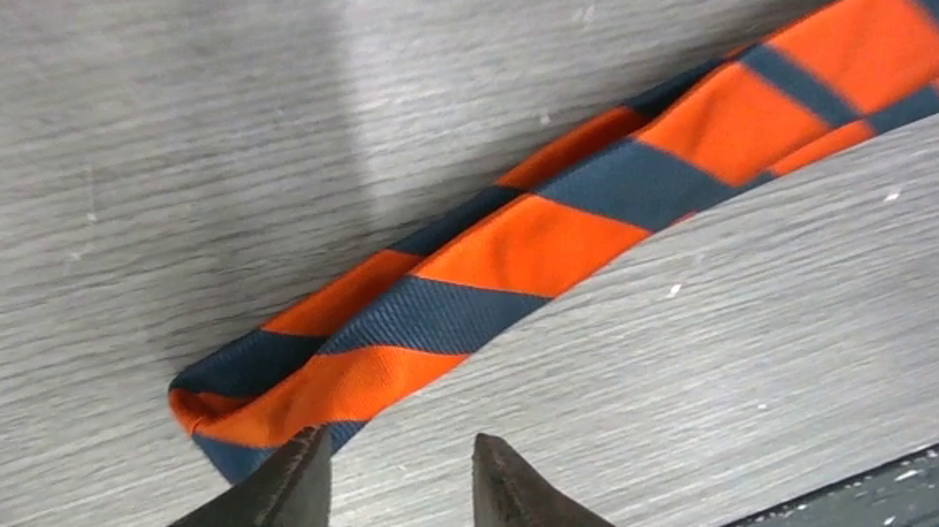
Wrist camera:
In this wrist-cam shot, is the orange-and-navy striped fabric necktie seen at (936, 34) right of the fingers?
yep
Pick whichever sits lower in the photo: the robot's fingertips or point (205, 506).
point (205, 506)
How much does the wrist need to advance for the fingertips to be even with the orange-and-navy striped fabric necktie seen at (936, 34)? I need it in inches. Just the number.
3.5
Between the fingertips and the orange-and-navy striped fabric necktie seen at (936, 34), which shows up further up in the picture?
the orange-and-navy striped fabric necktie seen at (936, 34)
